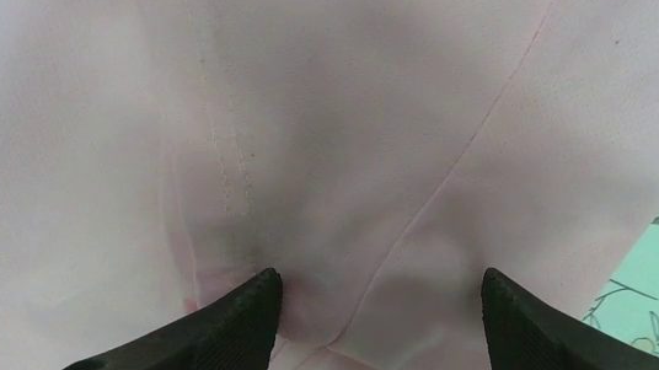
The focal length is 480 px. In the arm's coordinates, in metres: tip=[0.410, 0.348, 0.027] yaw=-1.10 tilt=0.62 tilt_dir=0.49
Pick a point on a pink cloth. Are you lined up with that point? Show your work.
Pink cloth: at (379, 108)
Spot straight below the gripper: (379, 278)
Error right in the image: about 0.000 m
Error up in the image: about 0.051 m
Image right, in the arm's axes = (cos(yaw), sin(yaw)) = (cos(-1.10), sin(-1.10)) = (0.454, -0.891)
Image up, in the arm's axes = (-sin(yaw), cos(yaw)) = (0.891, 0.454)
Move = error right * image right + error up * image up = 0.000 * (0.454, -0.891) + 0.051 * (0.891, 0.454) = (0.045, 0.023) m
Goal = tip + move = (0.410, 0.348) + (0.045, 0.023) = (0.455, 0.371) m
Distance to move = sqrt(0.045^2 + 0.023^2) = 0.051 m
Lined up (within 0.02 m)? 0.051 >= 0.02, so no
